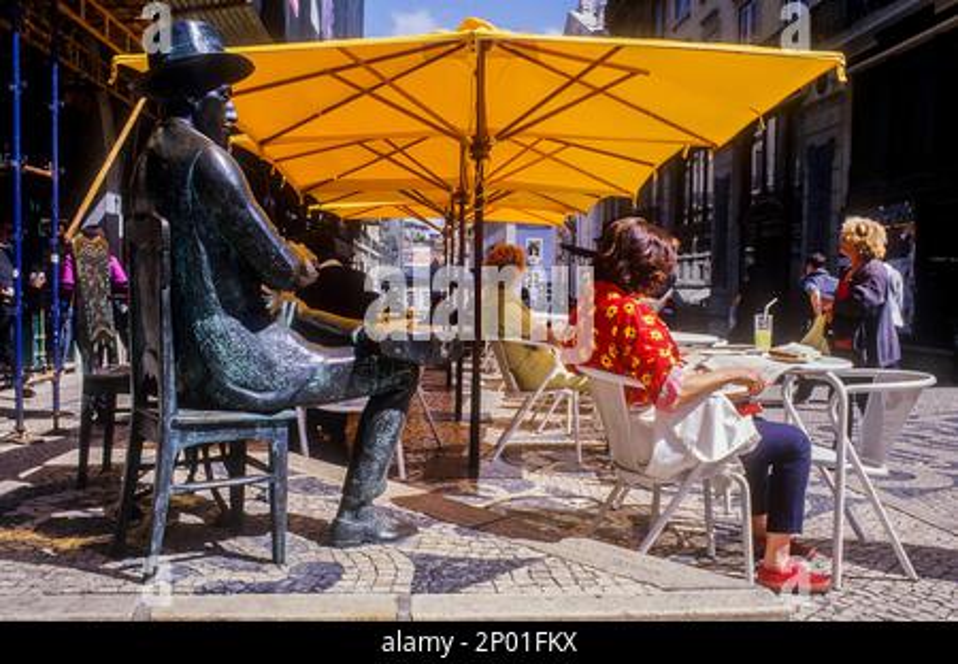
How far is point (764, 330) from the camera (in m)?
5.055
